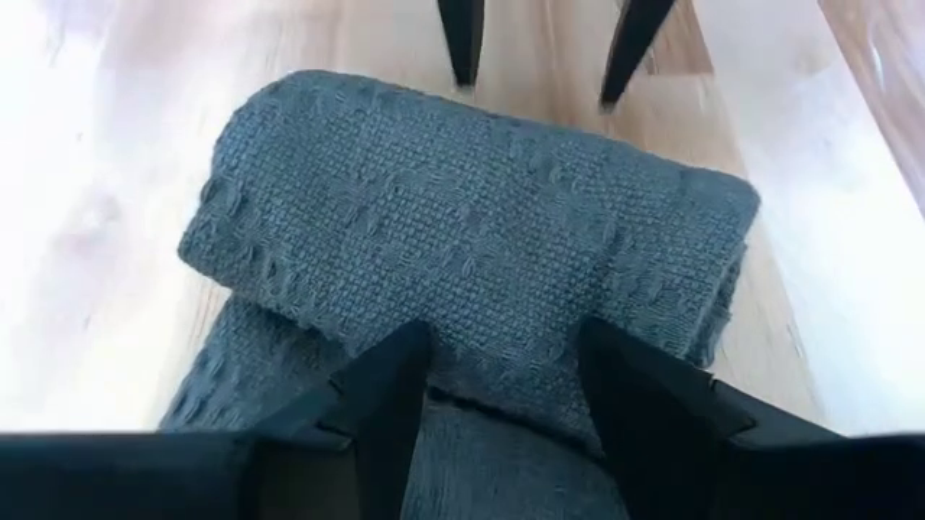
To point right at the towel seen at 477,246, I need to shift 0.8 centimetres left and 2.2 centimetres up.
